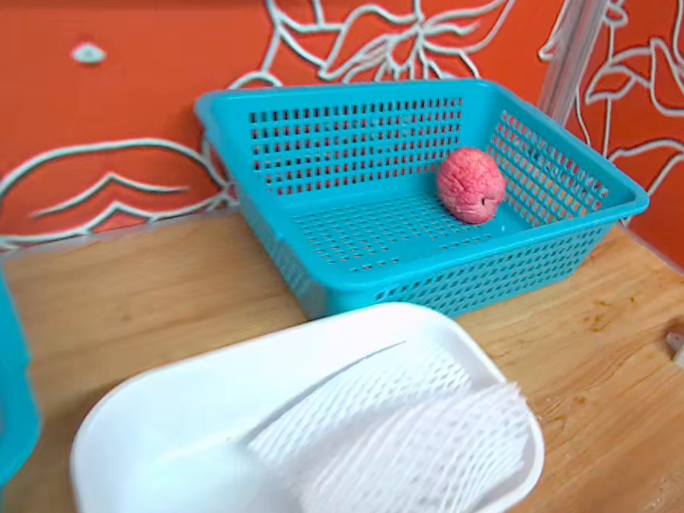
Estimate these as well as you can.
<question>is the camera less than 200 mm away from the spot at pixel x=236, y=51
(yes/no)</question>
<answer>No.</answer>
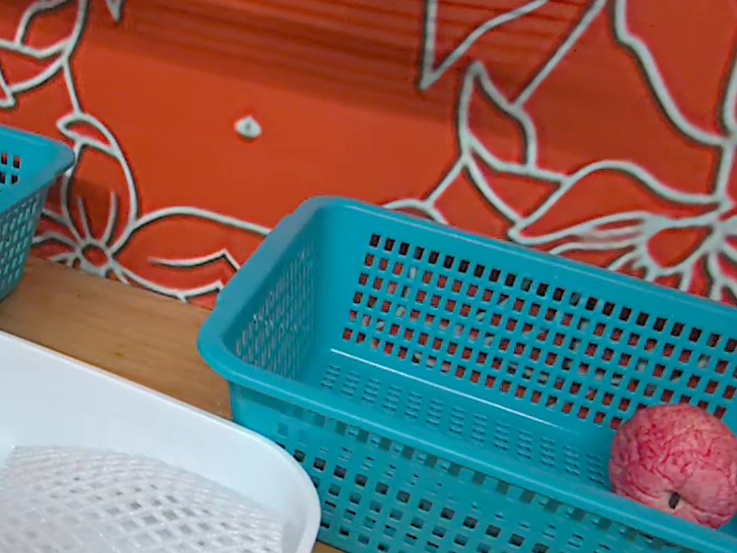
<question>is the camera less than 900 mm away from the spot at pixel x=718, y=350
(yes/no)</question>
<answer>Yes.</answer>
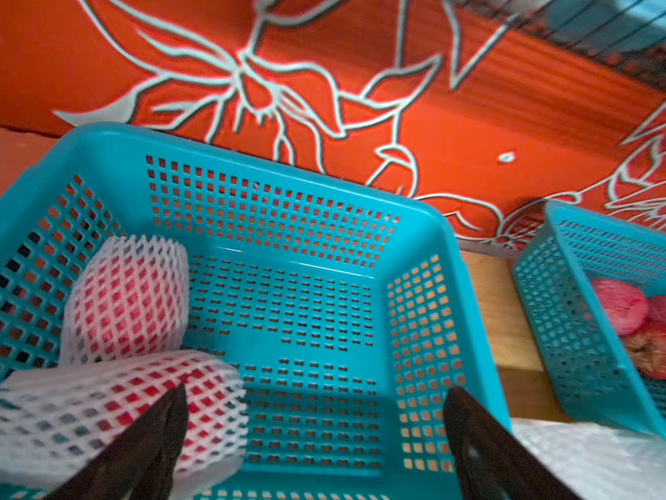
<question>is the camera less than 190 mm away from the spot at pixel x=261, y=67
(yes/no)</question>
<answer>No.</answer>
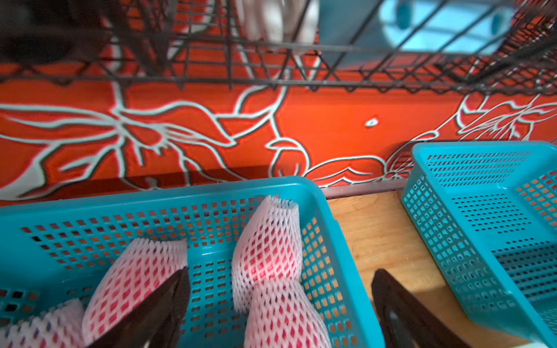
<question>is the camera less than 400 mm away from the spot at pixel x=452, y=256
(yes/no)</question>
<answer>Yes.</answer>
